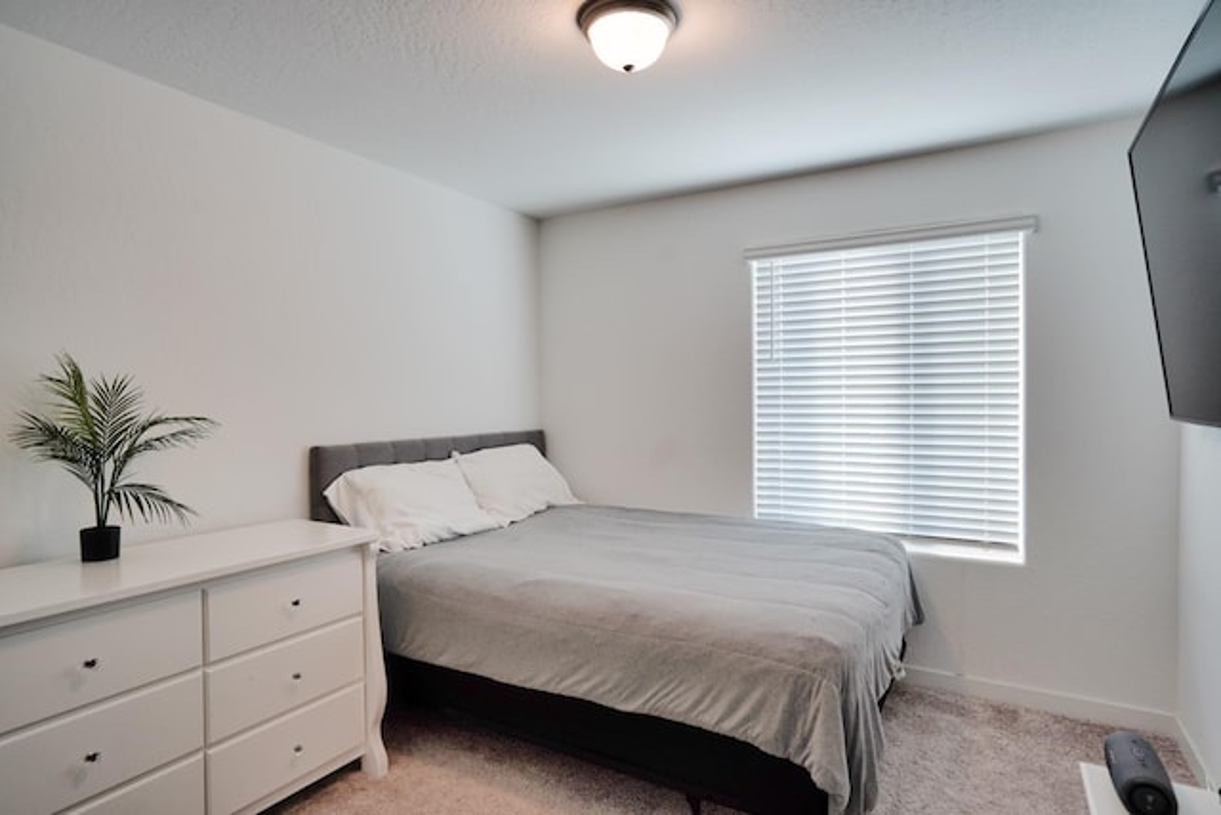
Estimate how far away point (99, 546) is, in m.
1.803
